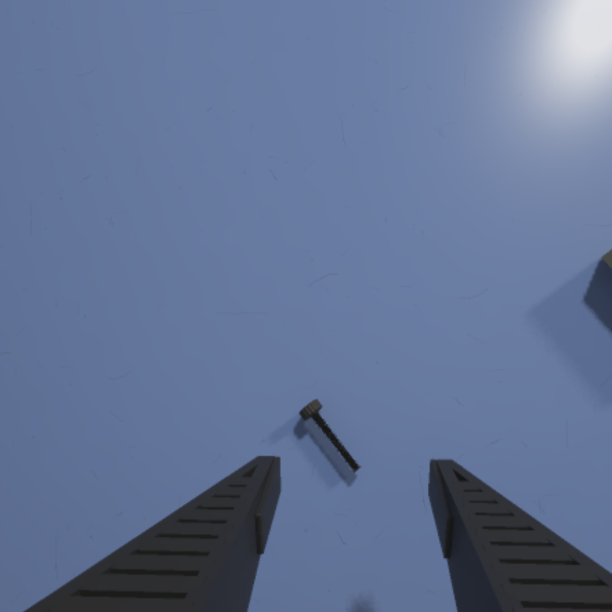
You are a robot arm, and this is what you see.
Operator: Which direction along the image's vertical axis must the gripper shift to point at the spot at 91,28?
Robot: Up.
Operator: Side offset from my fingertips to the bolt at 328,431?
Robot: Left: 1.1 cm.
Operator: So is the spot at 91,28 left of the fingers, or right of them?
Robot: Left.
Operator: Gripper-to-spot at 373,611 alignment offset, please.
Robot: Right: 0.7 cm, down: 7.6 cm.
